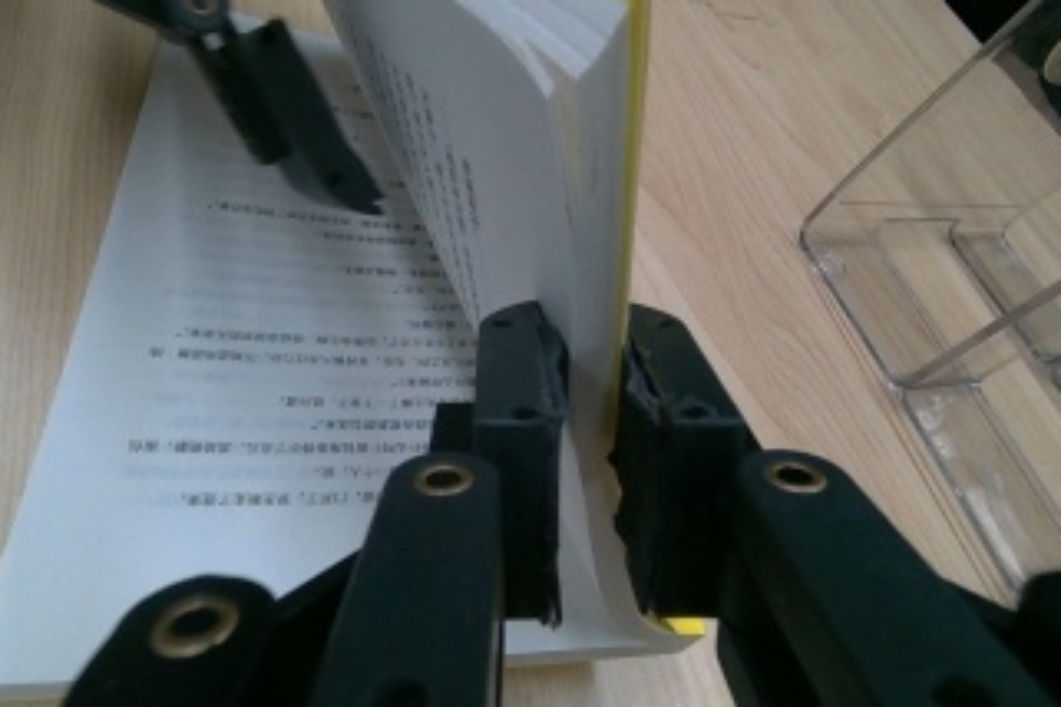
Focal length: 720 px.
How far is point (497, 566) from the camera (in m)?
0.061
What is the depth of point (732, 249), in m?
0.292
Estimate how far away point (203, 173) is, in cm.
23.0
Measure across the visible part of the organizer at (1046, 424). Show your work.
Real size ≈ 18.5 cm
Edge pixels: (1009, 24), (1009, 583)
Size in pixels = 583 - 24 = 559 px
